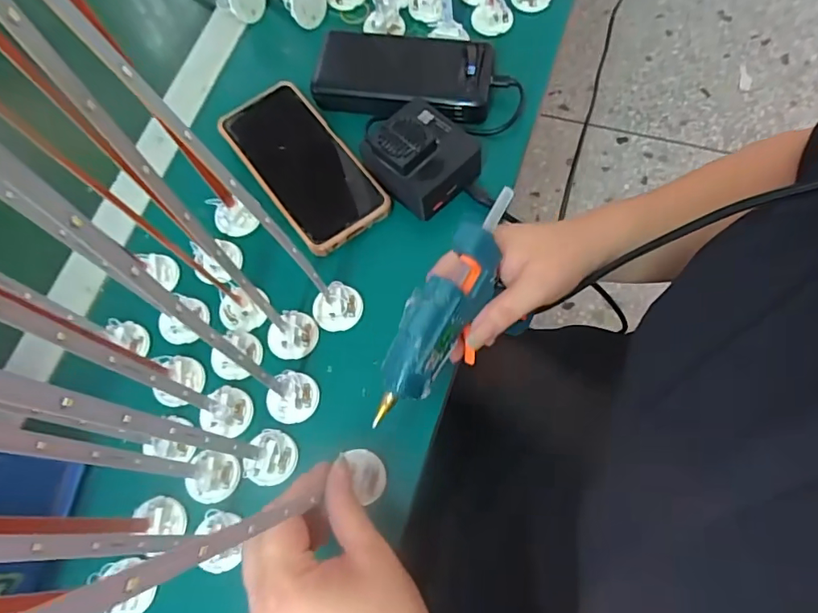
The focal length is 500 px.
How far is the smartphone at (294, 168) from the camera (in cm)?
43.3
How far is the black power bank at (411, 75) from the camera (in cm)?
45.1
